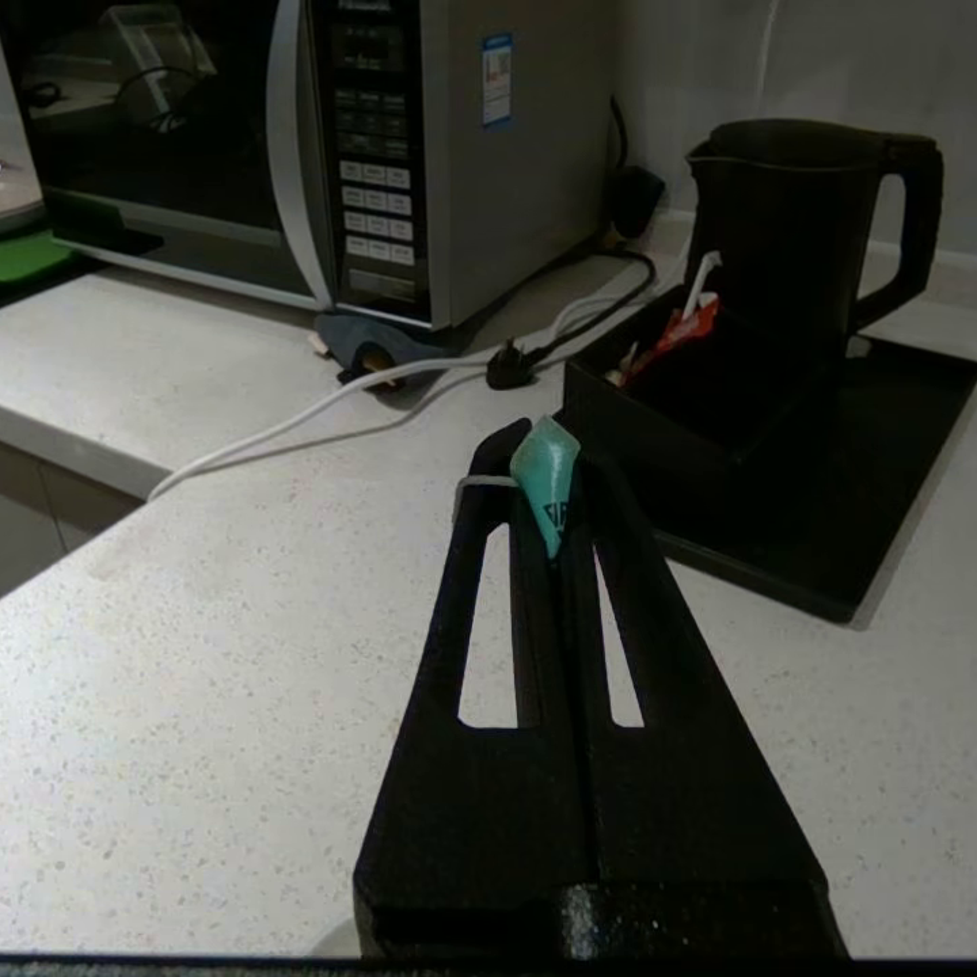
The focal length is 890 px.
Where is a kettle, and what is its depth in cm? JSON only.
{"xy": [786, 171], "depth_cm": 58.3}
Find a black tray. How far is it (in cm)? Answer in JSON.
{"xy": [774, 490], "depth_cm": 56.7}
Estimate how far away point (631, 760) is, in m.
0.079
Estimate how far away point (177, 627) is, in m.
0.489
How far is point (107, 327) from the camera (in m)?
0.819
